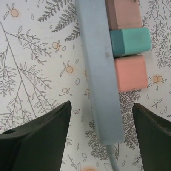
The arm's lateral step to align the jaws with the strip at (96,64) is 0.2 inches to the left.
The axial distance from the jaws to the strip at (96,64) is 1.4 inches.
